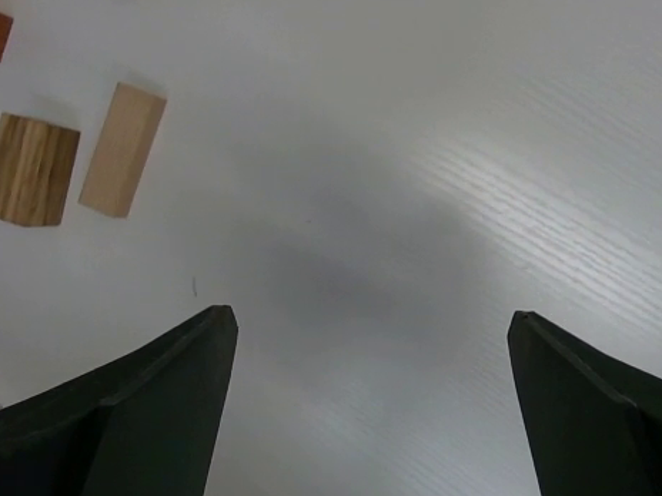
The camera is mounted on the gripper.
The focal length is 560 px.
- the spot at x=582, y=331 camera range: 29.6 cm
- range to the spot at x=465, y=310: 30.8 cm
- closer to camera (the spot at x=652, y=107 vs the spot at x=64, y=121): the spot at x=652, y=107
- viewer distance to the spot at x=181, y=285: 34.3 cm
